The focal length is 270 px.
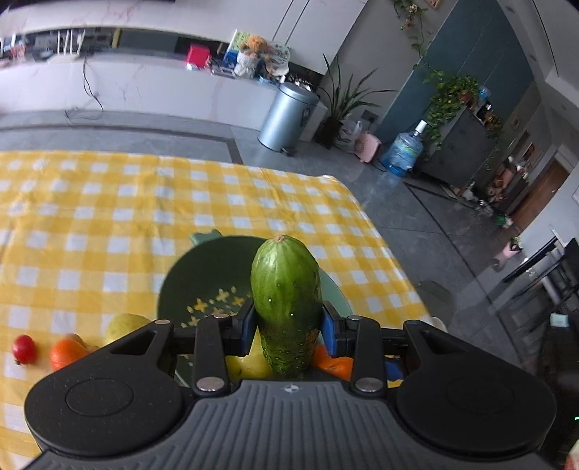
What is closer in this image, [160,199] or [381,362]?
[381,362]

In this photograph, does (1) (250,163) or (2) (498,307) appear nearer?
(1) (250,163)

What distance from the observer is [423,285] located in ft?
2.440

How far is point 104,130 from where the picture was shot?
3.462 ft

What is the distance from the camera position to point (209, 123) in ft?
4.975

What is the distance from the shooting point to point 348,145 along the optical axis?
6.765 feet

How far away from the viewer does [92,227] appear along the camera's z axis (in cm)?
29.3

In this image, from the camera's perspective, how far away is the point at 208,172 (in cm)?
47.9

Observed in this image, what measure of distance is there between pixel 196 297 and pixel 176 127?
1371 millimetres

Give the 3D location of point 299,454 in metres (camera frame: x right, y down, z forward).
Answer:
(0.002, 0.040, 0.039)

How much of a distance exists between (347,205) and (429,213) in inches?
72.60

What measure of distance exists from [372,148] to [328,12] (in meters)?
1.163

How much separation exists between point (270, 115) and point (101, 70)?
1.075m

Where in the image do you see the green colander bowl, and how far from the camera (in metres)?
(203, 274), 0.282 metres

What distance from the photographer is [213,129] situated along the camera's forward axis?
58.39 inches

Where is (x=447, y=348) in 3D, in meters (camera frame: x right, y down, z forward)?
(0.054, 0.037, 0.077)

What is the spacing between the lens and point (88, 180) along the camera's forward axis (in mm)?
336

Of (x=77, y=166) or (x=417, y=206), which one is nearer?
(x=77, y=166)

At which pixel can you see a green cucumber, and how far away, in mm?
(285, 303), 112 mm
